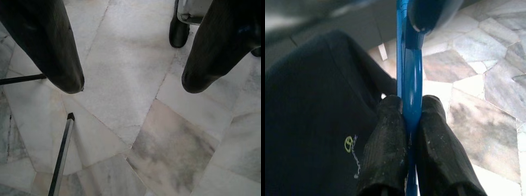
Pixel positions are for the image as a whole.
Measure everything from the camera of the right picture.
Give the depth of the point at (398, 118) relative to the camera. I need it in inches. That's 2.8 inches.
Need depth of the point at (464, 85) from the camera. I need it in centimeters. Depth: 91.4 centimeters.
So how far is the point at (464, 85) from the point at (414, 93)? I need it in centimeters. About 92.6 centimeters, straight-line.
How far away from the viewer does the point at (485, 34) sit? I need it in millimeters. I'd estimate 1068 millimeters.
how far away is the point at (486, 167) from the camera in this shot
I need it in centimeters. 69.6 centimeters or so.
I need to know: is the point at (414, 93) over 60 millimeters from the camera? Yes
